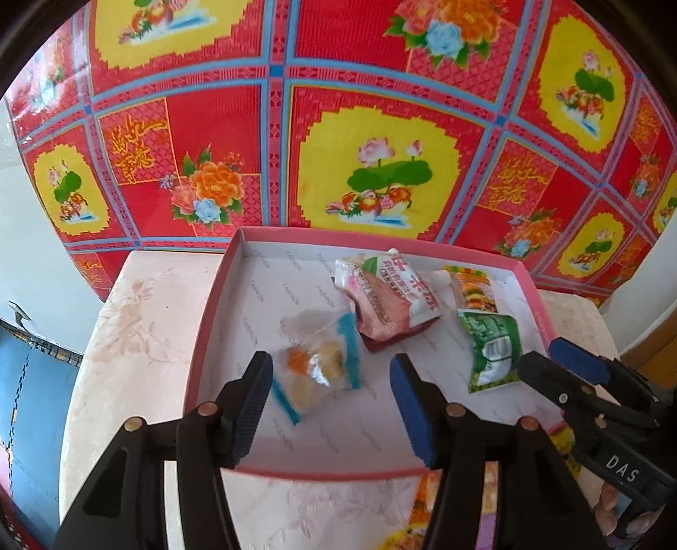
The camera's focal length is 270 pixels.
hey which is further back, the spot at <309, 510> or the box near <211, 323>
The box near <211, 323>.

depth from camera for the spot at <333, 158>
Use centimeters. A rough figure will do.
16 cm.

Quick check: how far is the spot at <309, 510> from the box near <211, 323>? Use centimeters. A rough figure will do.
13 cm.

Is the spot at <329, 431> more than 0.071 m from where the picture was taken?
Yep.

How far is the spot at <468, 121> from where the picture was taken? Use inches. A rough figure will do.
5 in.

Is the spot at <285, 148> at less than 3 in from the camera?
Nope.

